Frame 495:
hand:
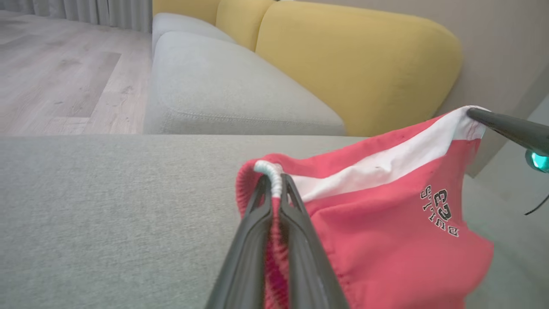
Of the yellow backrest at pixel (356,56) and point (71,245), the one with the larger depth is the yellow backrest at pixel (356,56).
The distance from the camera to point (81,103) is 98.1 centimetres.
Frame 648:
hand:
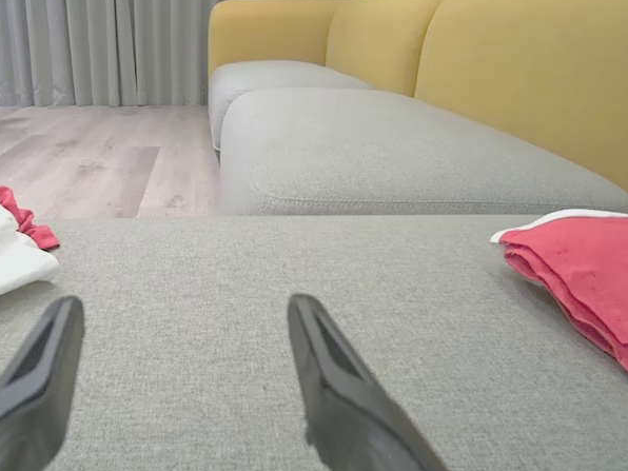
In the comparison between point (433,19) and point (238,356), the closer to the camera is point (238,356).
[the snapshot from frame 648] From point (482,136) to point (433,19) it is 83.0 centimetres.
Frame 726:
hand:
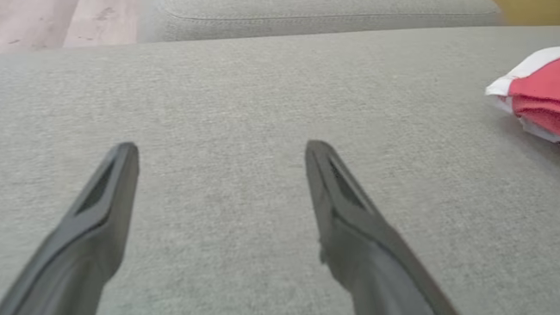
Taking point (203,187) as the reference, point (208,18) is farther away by 33.5 centimetres.
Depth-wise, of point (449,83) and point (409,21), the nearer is point (449,83).
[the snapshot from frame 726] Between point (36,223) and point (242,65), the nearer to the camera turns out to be point (36,223).
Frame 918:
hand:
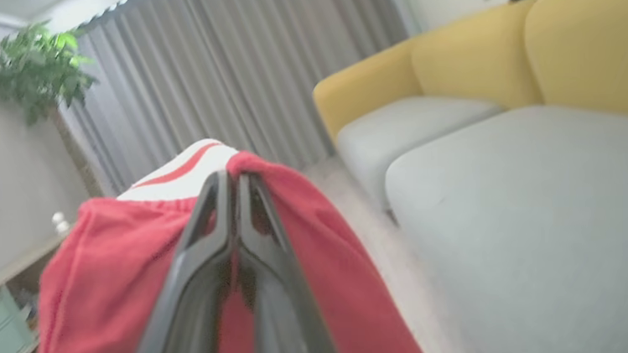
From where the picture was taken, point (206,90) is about 356.0 centimetres away.
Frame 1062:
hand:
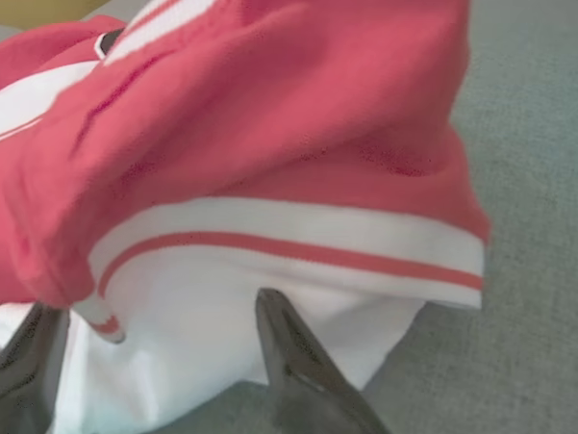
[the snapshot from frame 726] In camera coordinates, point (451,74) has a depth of 33.1 centimetres.
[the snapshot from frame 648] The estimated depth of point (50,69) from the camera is 340.8 centimetres.
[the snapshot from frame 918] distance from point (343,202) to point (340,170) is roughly 74.7 centimetres
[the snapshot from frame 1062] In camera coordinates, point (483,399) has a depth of 14.3 centimetres.
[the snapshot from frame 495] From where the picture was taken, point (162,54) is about 78.2 centimetres away.
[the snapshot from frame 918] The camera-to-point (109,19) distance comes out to 336.9 centimetres.
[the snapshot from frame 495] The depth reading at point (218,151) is 27.7 centimetres.
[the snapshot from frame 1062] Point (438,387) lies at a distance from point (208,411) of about 6.6 centimetres.
